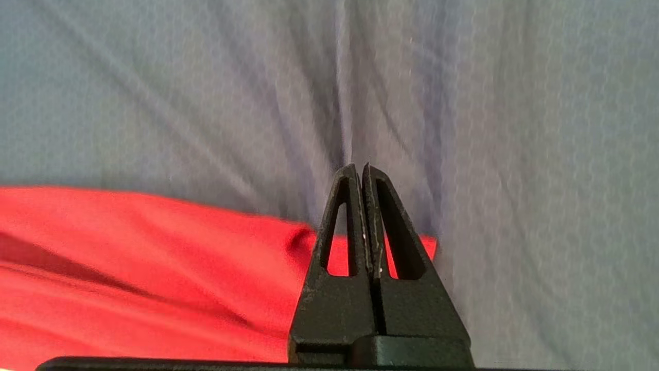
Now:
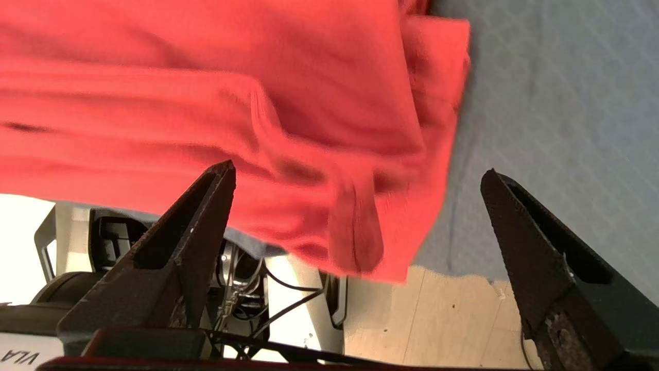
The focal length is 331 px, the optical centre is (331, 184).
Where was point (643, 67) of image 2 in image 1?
[603, 331]
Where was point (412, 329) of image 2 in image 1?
out of view
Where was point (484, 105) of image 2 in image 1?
[480, 356]
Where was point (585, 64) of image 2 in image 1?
[555, 327]
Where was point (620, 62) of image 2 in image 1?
[583, 326]
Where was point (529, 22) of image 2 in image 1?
[502, 301]
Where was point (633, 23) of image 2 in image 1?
[583, 300]
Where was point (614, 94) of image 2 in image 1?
[587, 349]
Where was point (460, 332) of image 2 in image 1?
out of view
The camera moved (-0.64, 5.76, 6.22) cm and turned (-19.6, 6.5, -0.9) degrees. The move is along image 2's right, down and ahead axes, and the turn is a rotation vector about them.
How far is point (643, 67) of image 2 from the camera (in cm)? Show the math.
In image 1: (603, 331)
Lens distortion: small
Corrected for the turn = (603, 331) rotated by (19.6, -6.5, 0.9) degrees = (526, 206)
Shift in y = 206 - 67 = 139 px
Pixels from centre = 206 - 184 = 22 px
Depth = (focal length × move down - pixels from centre × move ahead) / shift = (331 × 5.76 - 22 × 6.22) / 139 = (1906.56 - 136.84) / 139 = 1769.72 / 139 = 12.7 cm
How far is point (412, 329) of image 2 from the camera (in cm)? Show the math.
In image 1: out of view, so can't triangulate
Depth by eye ≈ 94.1 cm
